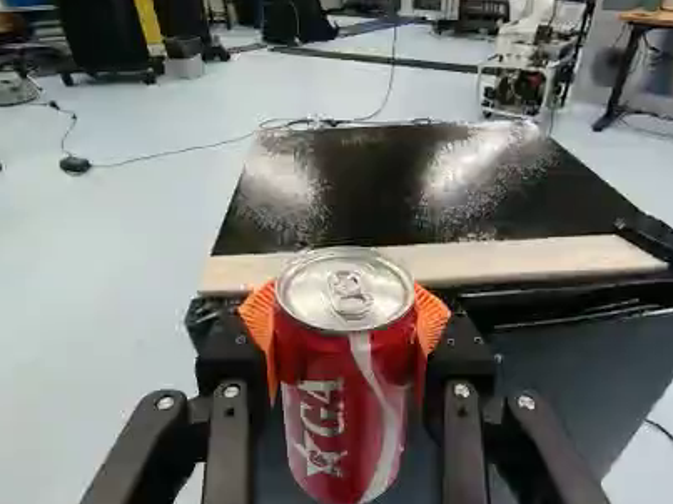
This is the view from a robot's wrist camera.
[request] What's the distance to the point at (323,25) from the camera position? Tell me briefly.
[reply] The distance between the lens and the point at (323,25) is 525 cm.
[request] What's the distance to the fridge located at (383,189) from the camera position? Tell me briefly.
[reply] The distance between the lens and the fridge located at (383,189) is 50 cm.
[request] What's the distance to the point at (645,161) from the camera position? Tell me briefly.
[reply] The distance between the lens and the point at (645,161) is 226 cm.
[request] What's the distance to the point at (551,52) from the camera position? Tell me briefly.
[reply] The distance between the lens and the point at (551,52) is 253 cm.
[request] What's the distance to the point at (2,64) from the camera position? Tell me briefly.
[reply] The distance between the lens and the point at (2,64) is 406 cm.
